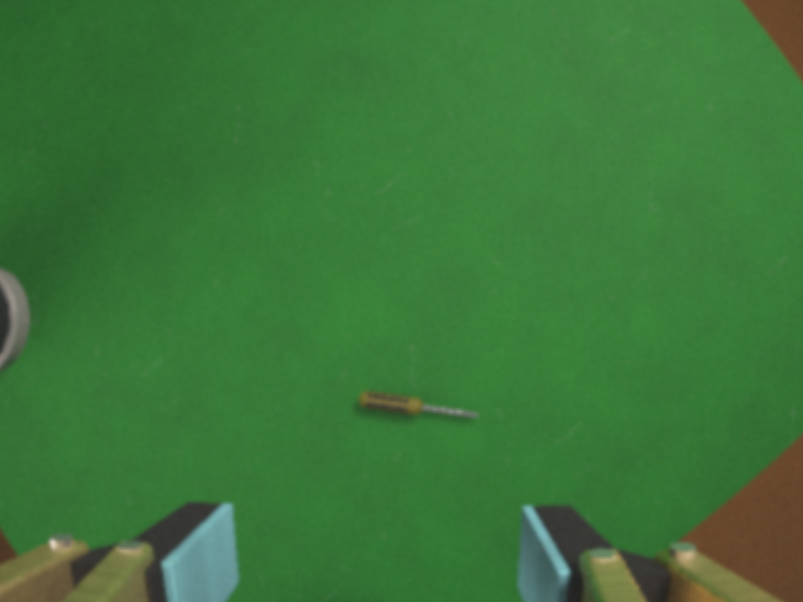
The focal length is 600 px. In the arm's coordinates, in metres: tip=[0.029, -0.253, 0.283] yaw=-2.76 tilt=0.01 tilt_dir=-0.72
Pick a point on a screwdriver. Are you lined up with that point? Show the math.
Screwdriver: pixel (402, 404)
Where the gripper would land: (405, 398)
Offset right in the picture ≈ -0.001 m
Offset up in the picture ≈ -0.004 m
Picture right, in the arm's axes = (cos(yaw), sin(yaw)) = (cos(-2.76), sin(-2.76)) = (-0.928, -0.372)
Picture up, in the arm's axes = (-sin(yaw), cos(yaw)) = (0.372, -0.928)
Move = offset right × picture right + offset up × picture up = -0.001 × (-0.928, -0.372) + (-0.004) × (0.372, -0.928) = (-0.001, 0.004) m
New position = tip + move = (0.029, -0.253) + (-0.001, 0.004) = (0.028, -0.249) m
Length of the move = √((-0.001)² + 0.004²) = 0.004 m
Lined up (within 0.02 m)? 0.004 < 0.02, so yes
